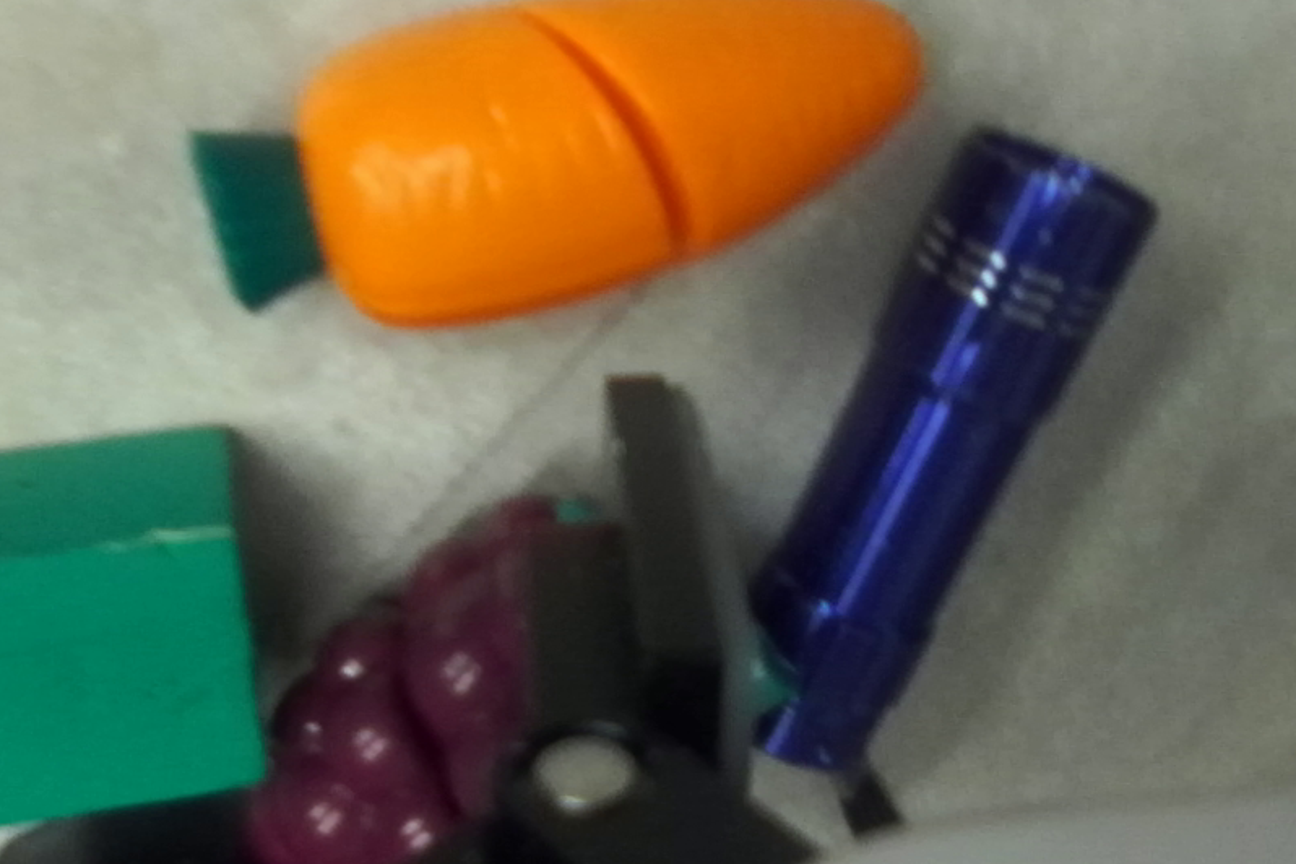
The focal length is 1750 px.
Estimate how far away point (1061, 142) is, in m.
0.221
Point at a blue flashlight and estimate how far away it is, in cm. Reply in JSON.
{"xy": [970, 403], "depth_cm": 21.1}
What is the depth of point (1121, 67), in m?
0.218
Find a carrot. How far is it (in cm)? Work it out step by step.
Pixel: (494, 174)
Opposite edges: (218, 230), (917, 55)
Size in the image = √((917 - 218)² + (230 - 55)²) = 721 px
Actual size ≈ 7.7 cm
Depth = focal length · actual size / size in the image = 1750 · 7.7 / 721 = 18.7 cm
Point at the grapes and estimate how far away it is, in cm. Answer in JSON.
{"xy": [401, 712], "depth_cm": 20.9}
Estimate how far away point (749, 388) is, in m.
0.230
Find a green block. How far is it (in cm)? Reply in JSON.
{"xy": [72, 627], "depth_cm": 19.6}
